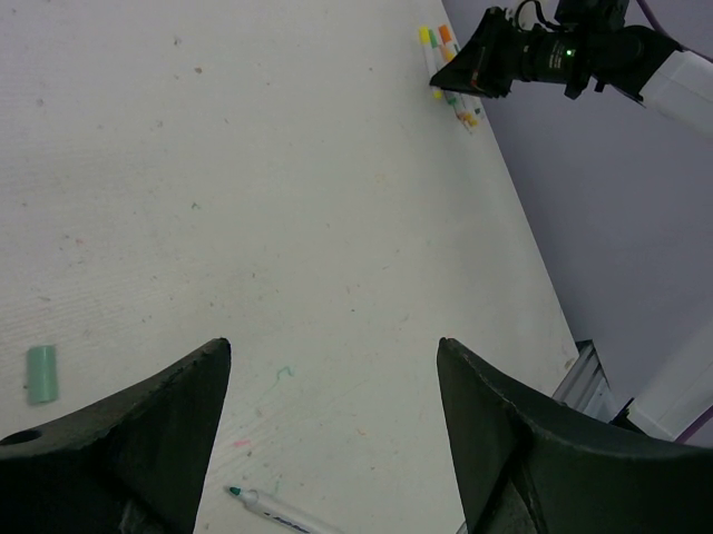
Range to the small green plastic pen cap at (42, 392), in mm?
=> About 234 millimetres
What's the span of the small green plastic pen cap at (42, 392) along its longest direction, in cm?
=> About 3.0 centimetres
